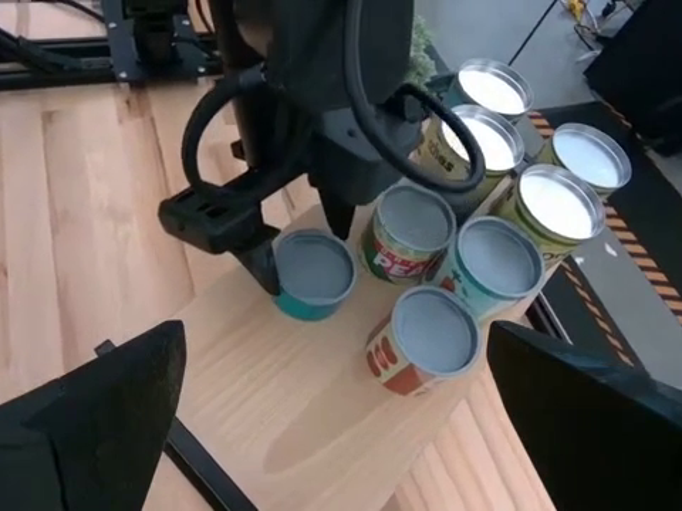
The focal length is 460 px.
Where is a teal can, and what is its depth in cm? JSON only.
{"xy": [314, 260], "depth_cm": 35.6}
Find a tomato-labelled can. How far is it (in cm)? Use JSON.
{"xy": [425, 338], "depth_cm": 31.0}
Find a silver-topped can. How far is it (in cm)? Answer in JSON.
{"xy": [551, 205], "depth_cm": 33.2}
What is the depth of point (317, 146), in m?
0.27
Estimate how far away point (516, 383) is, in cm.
9.5
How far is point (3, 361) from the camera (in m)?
0.44
